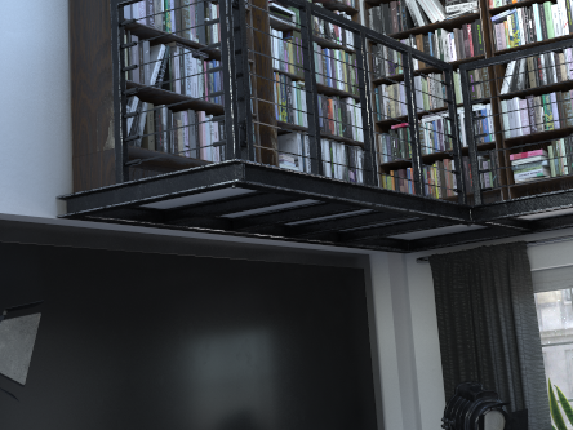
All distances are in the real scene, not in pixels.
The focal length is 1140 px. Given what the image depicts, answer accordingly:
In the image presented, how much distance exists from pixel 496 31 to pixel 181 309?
2.78 metres

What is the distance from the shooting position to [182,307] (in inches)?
232

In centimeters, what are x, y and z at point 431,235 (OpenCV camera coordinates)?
(95, 14, 750)

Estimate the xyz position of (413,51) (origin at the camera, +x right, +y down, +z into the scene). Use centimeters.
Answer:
(68, -88, 614)

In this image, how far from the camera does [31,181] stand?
16.4 feet

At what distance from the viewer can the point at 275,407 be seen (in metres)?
6.44

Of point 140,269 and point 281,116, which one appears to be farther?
point 281,116

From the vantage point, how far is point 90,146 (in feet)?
16.9

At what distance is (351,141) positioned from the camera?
6.73 metres

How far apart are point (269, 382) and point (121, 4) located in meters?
2.37

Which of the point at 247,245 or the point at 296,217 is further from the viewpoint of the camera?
the point at 247,245

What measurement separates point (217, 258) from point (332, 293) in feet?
3.73

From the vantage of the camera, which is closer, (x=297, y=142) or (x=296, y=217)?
(x=296, y=217)

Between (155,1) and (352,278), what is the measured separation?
260 cm

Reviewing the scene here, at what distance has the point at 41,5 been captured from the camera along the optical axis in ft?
16.9

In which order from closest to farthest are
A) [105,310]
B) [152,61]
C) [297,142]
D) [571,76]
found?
[152,61] → [105,310] → [297,142] → [571,76]

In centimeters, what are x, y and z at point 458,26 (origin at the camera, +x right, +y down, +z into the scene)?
(114, -125, 748)

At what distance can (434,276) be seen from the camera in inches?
295

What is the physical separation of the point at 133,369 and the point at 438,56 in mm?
3044

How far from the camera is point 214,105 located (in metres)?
5.64

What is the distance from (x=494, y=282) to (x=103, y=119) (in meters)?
3.11

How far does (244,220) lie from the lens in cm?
600

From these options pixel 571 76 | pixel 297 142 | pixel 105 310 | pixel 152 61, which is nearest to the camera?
pixel 152 61
